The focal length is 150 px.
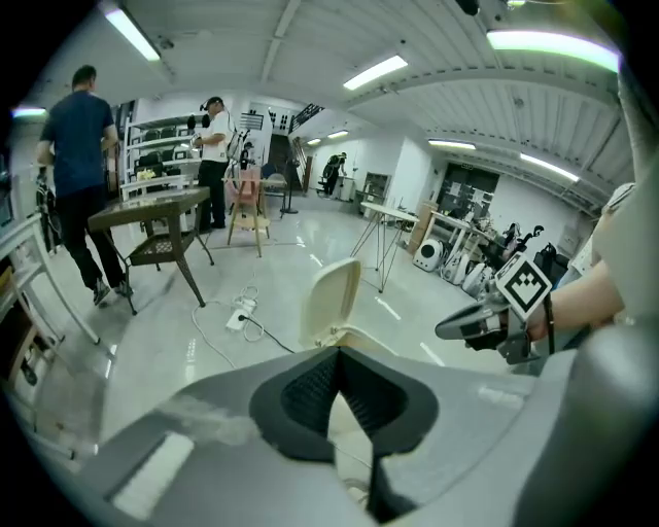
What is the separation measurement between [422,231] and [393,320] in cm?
167.6

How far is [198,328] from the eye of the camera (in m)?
0.68

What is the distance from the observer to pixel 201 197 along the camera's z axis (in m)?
0.74

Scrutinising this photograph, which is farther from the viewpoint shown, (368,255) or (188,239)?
(368,255)

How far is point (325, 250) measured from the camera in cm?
187.0

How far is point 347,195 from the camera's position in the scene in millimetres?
4518

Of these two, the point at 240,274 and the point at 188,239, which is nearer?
the point at 188,239

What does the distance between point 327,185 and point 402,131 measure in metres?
2.60

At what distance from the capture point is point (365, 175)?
13.139ft

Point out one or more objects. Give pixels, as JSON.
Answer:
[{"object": "raised lid", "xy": [333, 300]}]

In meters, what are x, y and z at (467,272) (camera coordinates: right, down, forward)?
(1.752, 0.080, 1.652)

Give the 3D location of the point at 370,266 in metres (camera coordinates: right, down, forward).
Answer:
(0.423, 0.000, 1.741)

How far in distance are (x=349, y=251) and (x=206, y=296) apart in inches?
62.43

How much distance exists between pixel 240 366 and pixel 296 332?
0.34 metres

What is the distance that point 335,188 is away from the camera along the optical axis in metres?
4.65

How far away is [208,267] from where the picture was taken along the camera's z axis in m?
1.14

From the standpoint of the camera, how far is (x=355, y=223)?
3386 mm

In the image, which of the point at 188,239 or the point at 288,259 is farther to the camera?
the point at 288,259
